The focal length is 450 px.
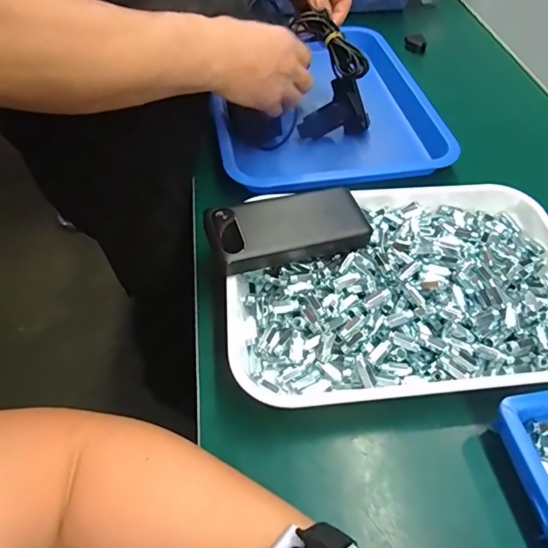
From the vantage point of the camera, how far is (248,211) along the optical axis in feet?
1.461

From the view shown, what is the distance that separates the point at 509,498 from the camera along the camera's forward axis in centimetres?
34.8

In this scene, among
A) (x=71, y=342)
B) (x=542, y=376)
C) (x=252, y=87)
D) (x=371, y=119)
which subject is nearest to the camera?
(x=542, y=376)

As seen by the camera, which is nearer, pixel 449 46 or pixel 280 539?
pixel 280 539

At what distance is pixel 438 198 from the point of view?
50.6 centimetres

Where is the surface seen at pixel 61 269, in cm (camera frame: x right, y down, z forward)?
(-64.3, -1.5, 142.7)

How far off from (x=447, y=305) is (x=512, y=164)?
16.57 inches

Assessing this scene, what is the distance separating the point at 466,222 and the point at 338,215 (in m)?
0.158

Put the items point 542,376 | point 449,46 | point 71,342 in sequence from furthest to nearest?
point 71,342, point 449,46, point 542,376

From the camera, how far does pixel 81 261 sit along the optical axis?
142.5cm

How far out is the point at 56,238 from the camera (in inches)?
58.50

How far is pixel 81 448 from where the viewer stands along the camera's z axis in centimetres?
30.6

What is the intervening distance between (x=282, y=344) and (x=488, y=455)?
0.638 ft

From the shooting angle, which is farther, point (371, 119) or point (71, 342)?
point (71, 342)

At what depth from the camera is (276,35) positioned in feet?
1.448

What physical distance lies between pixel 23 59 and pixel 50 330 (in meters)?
1.231

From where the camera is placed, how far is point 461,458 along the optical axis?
0.372 m

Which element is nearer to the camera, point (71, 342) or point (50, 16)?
point (50, 16)

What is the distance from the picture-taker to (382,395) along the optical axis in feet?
1.174

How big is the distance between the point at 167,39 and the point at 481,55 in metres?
0.643

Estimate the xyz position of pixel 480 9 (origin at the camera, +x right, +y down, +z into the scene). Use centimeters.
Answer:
(38.5, -49.3, 80.3)

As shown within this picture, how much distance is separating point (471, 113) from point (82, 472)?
766 mm

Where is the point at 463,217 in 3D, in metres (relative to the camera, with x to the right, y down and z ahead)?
(0.215, -0.064, 0.500)
